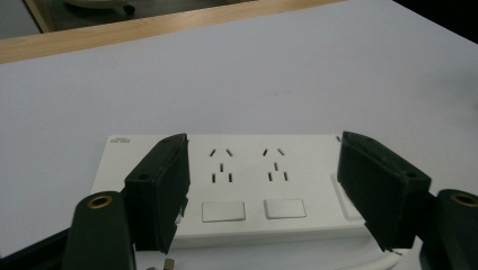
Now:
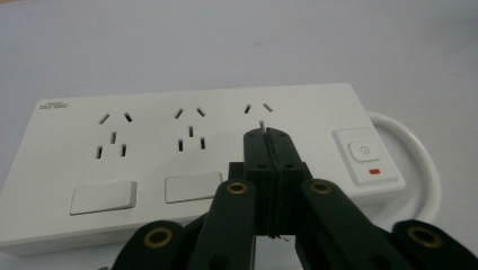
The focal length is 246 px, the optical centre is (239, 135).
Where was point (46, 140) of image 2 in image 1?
[116, 167]
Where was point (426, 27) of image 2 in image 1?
[418, 86]
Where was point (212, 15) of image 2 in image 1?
[238, 67]
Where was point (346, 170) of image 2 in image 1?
[339, 206]
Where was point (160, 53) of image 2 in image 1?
[195, 98]
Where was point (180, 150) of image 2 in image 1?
[213, 181]
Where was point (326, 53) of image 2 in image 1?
[330, 105]
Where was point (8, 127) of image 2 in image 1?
[81, 153]
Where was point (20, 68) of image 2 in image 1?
[89, 105]
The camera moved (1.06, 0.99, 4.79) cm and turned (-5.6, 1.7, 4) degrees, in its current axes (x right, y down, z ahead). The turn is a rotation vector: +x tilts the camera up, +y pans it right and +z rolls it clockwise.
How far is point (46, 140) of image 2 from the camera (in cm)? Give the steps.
In image 1: (116, 167)
Lens distortion: small
Without the rotation = (116, 167) rotated by (5.6, -1.7, -4) degrees = (110, 152)
Disparity in x = 110 - 46 = 64 px
Pixels from centre = 110 - 239 = -129 px
Depth = (focal length × move right - pixels from centre × move ahead) / disparity = (246 × 1.06 - (-129) × 4.79) / 64 = (260.76 - (-617.91)) / 64 = 878.67 / 64 = 13.7 cm
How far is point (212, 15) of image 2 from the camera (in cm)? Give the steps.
In image 1: (238, 67)
Lens distortion: small
Without the rotation = (238, 67) rotated by (5.6, -1.7, -4) degrees = (225, 41)
Disparity in y = 41 - 15 = 26 px
Pixels from centre = 41 - 135 = -94 px
Depth = (focal length × move down - pixels from centre × move ahead) / disparity = (246 × 0.99 - (-94) × 4.79) / 26 = (243.54 - (-450.26)) / 26 = 693.8 / 26 = 26.7 cm
